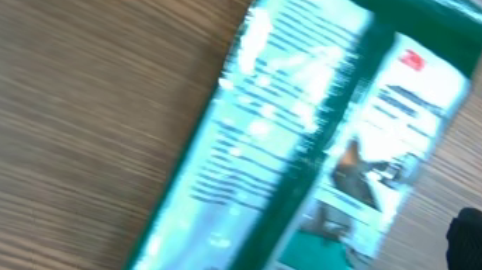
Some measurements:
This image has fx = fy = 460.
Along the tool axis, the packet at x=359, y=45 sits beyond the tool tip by 5.2 inches.
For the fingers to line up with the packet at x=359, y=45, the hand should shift 2.8 inches to the right.
